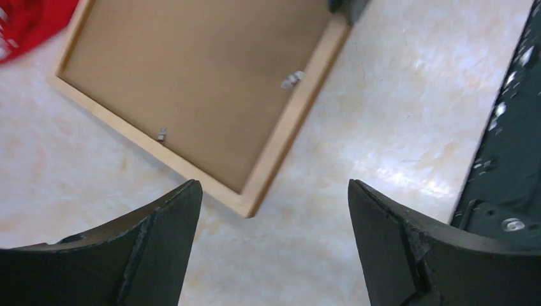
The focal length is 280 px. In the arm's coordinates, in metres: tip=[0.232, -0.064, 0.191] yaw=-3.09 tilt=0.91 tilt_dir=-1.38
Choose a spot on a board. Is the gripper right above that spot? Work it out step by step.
Board: at (175, 67)
Spot straight below the gripper: (302, 174)
Gap right in the picture: about -0.138 m
Gap up in the picture: about 0.120 m
Picture right, in the arm's axes = (cos(yaw), sin(yaw)) = (cos(-3.09), sin(-3.09)) = (-0.999, -0.052)
Picture up, in the arm's axes = (-sin(yaw), cos(yaw)) = (0.052, -0.999)
Move = gap right * picture right + gap up * picture up = -0.138 * (-0.999, -0.052) + 0.120 * (0.052, -0.999) = (0.144, -0.113) m
Target = tip + move = (0.232, -0.064) + (0.144, -0.113) = (0.376, -0.177) m
Length of the move = sqrt(0.144^2 + (-0.113)^2) = 0.183 m
Lined up (within 0.02 m)? 0.183 >= 0.02, so no
